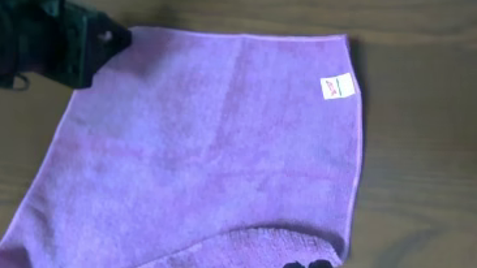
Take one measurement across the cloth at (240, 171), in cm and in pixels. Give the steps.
Actual size ~ 31.3 cm
Opposite edges: (43, 163), (358, 177)
Size in pixels = sqrt((358 - 43)**2 + (177 - 163)**2) = 315 px
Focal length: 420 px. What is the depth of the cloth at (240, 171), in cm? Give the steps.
Depth = focal length * actual size / size in pixels = 420 * 31.3 / 315 = 41.7 cm
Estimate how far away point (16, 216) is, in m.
0.396
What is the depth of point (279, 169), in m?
0.388
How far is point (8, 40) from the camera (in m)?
0.304
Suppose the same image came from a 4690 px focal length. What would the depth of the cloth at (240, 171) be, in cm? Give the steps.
Depth = focal length * actual size / size in pixels = 4690 * 31.3 / 315 = 466.0 cm
